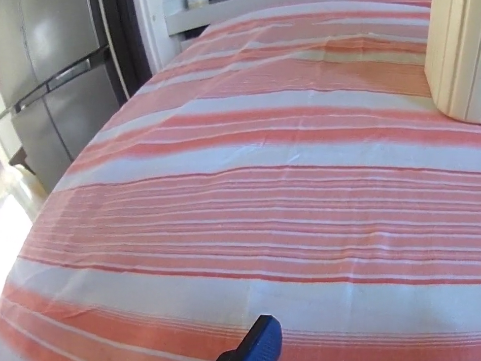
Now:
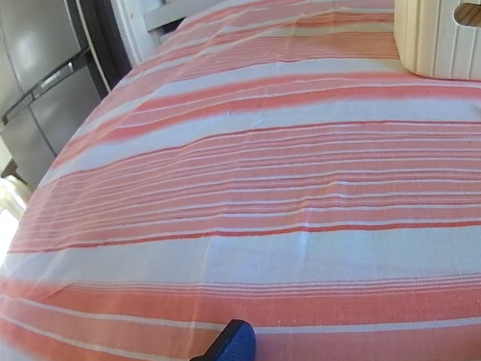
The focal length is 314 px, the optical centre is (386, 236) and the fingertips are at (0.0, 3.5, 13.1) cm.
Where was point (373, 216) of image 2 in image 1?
[415, 271]
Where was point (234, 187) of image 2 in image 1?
[274, 227]
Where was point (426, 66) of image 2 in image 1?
[459, 110]
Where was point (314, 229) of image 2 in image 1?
[359, 280]
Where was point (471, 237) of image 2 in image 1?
out of view
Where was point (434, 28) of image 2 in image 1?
[471, 74]
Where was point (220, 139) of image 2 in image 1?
[255, 172]
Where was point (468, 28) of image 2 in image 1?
out of view
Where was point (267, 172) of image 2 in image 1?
[308, 215]
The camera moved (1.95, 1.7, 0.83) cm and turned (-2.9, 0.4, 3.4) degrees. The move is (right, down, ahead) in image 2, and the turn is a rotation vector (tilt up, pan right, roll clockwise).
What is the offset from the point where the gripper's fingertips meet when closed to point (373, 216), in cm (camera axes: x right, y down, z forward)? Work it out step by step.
Match in image 1: (415, 271)
Lens distortion: small
Corrected for the turn = (415, 271) rotated by (2.9, -0.4, -3.4) degrees = (414, 253)
Shift in x = 414 - 373 = 41 px
Pixels from centre = 414 - 386 = 28 px
Depth = (focal length * move right - pixels from centre * move ahead) / shift = (314 * 1.95 - 28 * 0.83) / 41 = (612.3 - 23.24) / 41 = 589.06 / 41 = 14.4 cm
Right of the camera = (x - centre x) * depth / focal length = (373 - 386) * 14.4 / 314 = -0.6 cm
Down from the camera = (y - centre y) * depth / focal length = (216 - 236) * 14.4 / 314 = -0.9 cm
Offset = (right, down, depth) - fingertips = (-0.6, -0.9, 14.4) - (0.0, 3.5, 13.1) = (-0.6, -4.4, 1.3) cm
If I closed now, would that point be between the fingertips? no
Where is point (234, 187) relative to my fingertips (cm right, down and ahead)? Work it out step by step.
Match in image 1: (274, 227)
Lens distortion: too large to triangulate
Depth ~ 15.3 cm
Right of the camera ~ -8.1 cm
Down from the camera ~ -2.6 cm
Offset = (right, down, depth) - fingertips = (-8.1, -2.6, 15.3) - (0.0, 3.5, 13.1) = (-8.1, -6.1, 2.2) cm
If I closed now, would that point be between the fingertips? no
